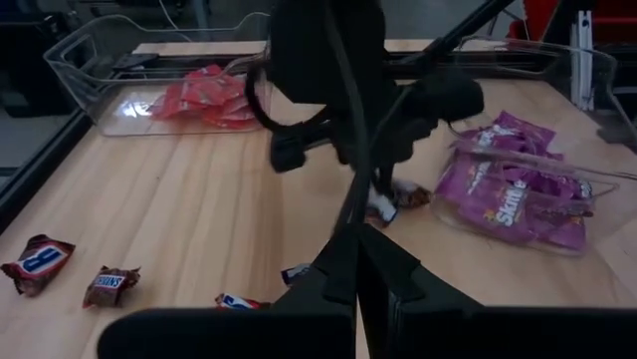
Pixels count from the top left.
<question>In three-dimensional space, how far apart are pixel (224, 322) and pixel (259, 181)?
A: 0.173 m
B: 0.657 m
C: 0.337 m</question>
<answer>C</answer>
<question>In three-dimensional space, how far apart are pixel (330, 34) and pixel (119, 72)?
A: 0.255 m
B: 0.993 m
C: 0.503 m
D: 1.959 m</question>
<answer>C</answer>
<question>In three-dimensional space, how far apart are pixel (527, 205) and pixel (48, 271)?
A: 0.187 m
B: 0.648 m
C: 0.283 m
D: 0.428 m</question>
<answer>D</answer>
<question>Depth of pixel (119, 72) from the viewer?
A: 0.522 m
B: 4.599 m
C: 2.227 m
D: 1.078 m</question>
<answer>A</answer>
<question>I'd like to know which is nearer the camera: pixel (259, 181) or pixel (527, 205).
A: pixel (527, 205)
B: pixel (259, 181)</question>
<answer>A</answer>
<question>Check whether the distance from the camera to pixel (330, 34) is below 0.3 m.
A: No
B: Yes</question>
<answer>B</answer>
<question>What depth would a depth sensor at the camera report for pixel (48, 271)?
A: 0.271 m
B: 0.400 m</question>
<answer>A</answer>
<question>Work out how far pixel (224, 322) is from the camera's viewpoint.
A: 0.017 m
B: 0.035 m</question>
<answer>B</answer>
